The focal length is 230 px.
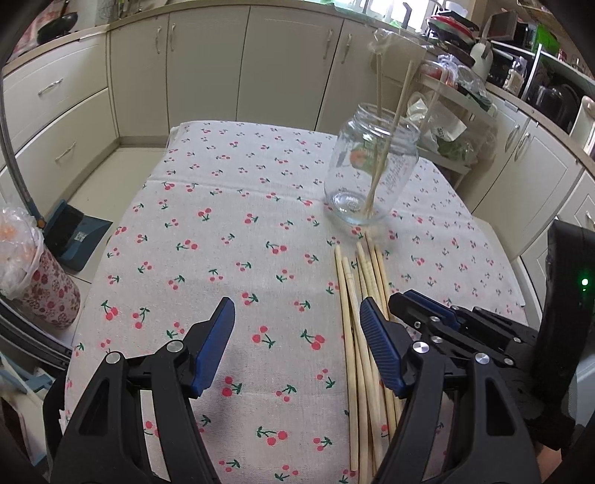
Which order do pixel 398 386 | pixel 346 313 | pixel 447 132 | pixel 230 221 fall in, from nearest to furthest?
pixel 398 386 < pixel 346 313 < pixel 230 221 < pixel 447 132

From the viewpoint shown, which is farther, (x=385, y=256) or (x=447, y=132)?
(x=447, y=132)

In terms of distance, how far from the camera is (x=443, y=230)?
0.279 m

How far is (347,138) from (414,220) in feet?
0.508

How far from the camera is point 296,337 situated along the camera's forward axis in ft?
0.514

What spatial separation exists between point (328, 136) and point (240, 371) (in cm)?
39.1

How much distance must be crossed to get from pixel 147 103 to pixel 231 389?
1270 mm

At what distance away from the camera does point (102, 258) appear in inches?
6.07

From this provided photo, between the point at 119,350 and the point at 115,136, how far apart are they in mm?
1390

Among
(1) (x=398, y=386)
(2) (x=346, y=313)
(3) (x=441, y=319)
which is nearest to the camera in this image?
(1) (x=398, y=386)

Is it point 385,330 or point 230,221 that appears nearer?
point 385,330

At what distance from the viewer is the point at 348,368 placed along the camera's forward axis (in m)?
0.145

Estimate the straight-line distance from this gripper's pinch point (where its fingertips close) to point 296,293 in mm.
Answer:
51

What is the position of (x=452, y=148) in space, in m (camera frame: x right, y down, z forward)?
(0.629, -0.376, 0.707)

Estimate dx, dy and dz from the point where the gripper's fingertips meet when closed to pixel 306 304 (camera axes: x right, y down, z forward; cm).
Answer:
(0.9, 1.4, 4.5)

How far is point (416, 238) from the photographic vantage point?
25.5 cm

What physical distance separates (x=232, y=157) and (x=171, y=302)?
21.2cm

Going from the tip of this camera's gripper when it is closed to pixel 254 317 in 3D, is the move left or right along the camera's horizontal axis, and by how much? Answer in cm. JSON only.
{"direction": "left", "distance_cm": 3.0}

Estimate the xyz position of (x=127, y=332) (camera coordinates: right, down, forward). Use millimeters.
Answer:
(-123, 66, 124)

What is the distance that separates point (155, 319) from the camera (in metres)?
0.138

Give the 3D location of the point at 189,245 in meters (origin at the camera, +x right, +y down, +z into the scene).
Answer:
(-0.094, 0.003, 0.188)

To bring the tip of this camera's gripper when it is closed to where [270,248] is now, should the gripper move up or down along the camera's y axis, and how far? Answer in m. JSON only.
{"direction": "up", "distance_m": 0.029}

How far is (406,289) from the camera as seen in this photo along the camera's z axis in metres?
0.204

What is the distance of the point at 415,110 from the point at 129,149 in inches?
56.33

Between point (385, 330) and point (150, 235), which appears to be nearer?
point (385, 330)

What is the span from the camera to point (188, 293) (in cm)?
15.9

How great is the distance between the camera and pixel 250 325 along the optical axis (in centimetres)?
15.5
